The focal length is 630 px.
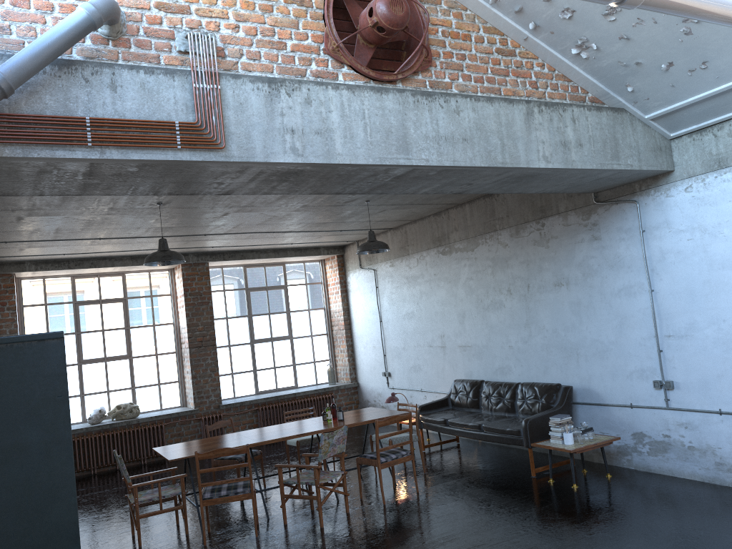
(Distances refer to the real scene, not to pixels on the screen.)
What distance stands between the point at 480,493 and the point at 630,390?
2219 mm

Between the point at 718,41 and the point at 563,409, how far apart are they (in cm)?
464

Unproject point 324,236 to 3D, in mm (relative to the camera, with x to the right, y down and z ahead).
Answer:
(-805, -749, 12412)

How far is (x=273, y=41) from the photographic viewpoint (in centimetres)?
500

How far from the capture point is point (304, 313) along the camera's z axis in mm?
14568

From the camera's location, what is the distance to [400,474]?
8788 mm

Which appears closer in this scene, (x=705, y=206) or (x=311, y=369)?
(x=705, y=206)

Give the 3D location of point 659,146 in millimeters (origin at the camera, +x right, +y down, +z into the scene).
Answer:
(3203, -1393, 6919)

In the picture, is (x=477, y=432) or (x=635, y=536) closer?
(x=635, y=536)

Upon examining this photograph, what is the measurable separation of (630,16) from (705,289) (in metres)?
3.00

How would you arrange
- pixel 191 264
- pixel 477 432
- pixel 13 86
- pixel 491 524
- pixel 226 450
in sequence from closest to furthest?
pixel 13 86
pixel 491 524
pixel 226 450
pixel 477 432
pixel 191 264

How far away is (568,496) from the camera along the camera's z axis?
6.96 m

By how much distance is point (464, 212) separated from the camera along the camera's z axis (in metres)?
10.3

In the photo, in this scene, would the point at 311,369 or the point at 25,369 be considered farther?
the point at 311,369

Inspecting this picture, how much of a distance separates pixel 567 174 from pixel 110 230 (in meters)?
6.45

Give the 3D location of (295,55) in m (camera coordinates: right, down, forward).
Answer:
(-0.56, -1.75, 5.08)

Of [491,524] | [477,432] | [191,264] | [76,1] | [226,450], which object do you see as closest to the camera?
[76,1]

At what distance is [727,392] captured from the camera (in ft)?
21.8

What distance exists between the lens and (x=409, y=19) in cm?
529

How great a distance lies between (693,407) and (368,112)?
16.0 feet

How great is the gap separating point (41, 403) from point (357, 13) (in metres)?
4.01

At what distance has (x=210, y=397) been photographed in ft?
41.3

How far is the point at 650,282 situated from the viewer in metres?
7.35
